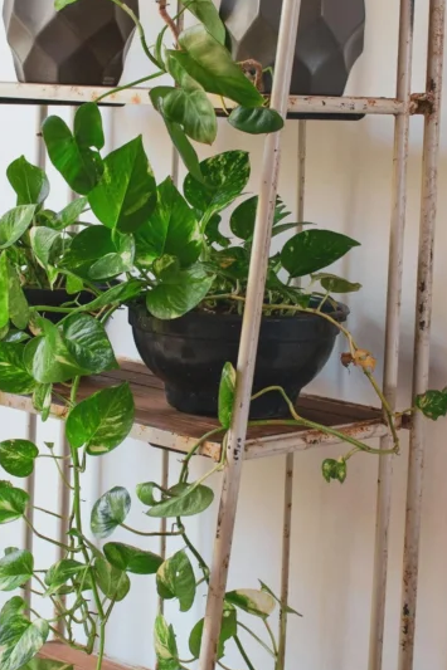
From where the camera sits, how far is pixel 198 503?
137 cm

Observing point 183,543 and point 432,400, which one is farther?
point 183,543

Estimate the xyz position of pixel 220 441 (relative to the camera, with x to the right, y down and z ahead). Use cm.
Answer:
(0, 10, 139)

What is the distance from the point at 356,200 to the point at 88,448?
19.4 inches

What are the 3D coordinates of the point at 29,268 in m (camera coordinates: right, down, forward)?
(-0.22, -0.07, 1.64)

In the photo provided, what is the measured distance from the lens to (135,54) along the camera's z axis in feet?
6.31

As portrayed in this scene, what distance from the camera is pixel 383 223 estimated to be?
1.70m

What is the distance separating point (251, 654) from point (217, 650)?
486 millimetres

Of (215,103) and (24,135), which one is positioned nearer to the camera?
(215,103)

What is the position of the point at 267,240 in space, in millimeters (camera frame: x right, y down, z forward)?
(40, -86, 1344)

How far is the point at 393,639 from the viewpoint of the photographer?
1.72 metres

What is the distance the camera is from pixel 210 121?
130cm

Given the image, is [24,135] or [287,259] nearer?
[287,259]

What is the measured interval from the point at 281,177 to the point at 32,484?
0.57 metres

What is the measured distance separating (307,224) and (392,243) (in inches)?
8.5

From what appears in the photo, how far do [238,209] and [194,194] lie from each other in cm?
13

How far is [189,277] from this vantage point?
137 cm

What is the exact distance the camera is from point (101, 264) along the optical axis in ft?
4.68

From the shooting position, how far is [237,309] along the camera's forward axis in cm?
146

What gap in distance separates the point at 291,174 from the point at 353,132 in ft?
0.35

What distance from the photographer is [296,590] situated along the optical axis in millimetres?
1827
